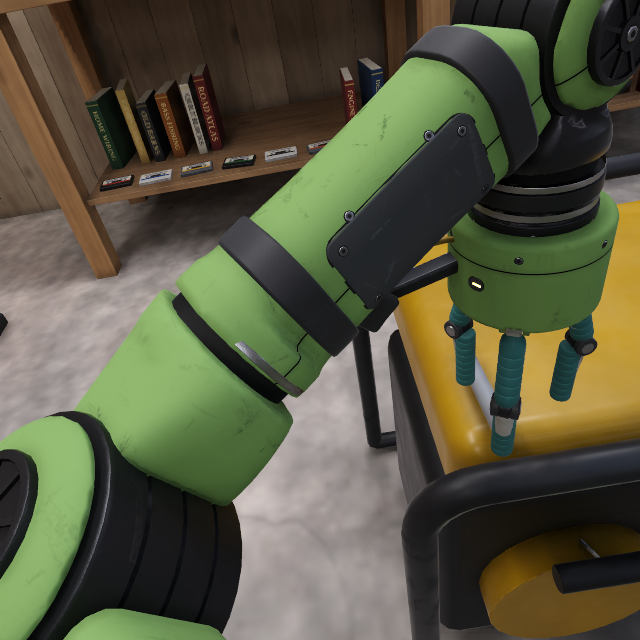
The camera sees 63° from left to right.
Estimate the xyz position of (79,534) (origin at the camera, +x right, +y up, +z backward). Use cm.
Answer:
(-6.8, -6.0, -14.8)

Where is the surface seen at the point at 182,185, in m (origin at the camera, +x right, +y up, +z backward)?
(-0.414, 0.405, -1.582)

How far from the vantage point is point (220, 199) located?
2066 mm

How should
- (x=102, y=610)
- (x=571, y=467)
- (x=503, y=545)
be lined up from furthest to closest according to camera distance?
(x=503, y=545) → (x=571, y=467) → (x=102, y=610)

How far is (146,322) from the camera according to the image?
0.643ft

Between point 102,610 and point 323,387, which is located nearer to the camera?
point 102,610

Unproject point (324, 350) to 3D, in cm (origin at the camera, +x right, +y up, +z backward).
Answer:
(0.2, -1.2, -20.8)

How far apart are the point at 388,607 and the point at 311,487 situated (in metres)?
0.26

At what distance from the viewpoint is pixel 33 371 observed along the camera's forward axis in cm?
140.6

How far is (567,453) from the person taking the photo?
14.89 inches

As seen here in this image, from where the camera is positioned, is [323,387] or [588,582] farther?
[323,387]

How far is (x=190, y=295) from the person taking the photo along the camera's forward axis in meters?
0.19

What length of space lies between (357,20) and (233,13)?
1.450 ft

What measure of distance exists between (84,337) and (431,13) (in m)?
1.27

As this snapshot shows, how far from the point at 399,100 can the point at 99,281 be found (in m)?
1.70

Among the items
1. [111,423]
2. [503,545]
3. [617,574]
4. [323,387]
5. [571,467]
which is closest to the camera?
[111,423]

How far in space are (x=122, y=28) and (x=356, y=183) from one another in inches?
80.69

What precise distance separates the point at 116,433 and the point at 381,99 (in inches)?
6.09

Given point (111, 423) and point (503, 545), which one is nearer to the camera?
point (111, 423)

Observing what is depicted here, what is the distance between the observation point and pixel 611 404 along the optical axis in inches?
17.52

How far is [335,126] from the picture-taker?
175.6cm

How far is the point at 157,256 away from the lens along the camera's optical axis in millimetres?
1789

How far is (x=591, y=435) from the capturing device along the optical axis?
1.433ft
